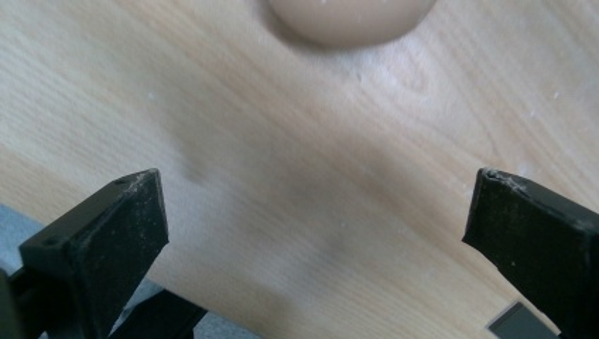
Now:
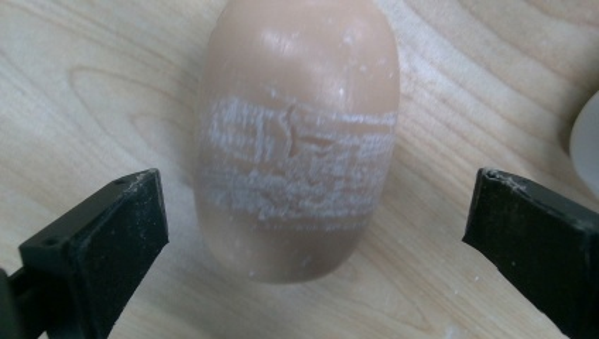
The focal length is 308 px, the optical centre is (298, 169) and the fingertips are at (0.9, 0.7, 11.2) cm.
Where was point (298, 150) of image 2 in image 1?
out of view
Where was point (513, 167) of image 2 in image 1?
out of view
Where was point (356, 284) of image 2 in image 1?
[424, 95]
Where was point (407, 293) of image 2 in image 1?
[478, 111]
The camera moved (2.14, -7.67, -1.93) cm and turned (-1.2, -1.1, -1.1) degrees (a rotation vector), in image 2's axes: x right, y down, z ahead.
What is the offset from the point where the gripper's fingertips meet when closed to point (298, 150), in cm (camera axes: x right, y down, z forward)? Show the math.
Match in image 1: out of view, so can't triangulate
Depth ≈ 7.1 cm
Right of the camera = (x − centre x) × depth / focal length = (298 − 298) × 7.1 / 308 = 0.0 cm
Down from the camera = (y − centre y) × depth / focal length = (150 − 169) × 7.1 / 308 = -0.4 cm
Offset = (right, down, depth) − fingertips = (0.0, -0.4, 7.1) − (0.9, 0.7, 11.2) = (-0.9, -1.1, -4.1) cm
Would the fingertips close on that exact spot? no
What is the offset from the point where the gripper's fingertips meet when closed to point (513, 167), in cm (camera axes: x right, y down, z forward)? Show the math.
Match in image 1: out of view, so can't triangulate
Depth ≈ 11.8 cm
Right of the camera = (x − centre x) × depth / focal length = (513 − 298) × 11.8 / 308 = 8.2 cm
Down from the camera = (y − centre y) × depth / focal length = (167 − 169) × 11.8 / 308 = -0.1 cm
Offset = (right, down, depth) − fingertips = (8.2, -0.1, 11.8) − (0.9, 0.7, 11.2) = (7.3, -0.8, 0.6) cm
Would the fingertips close on that exact spot? no
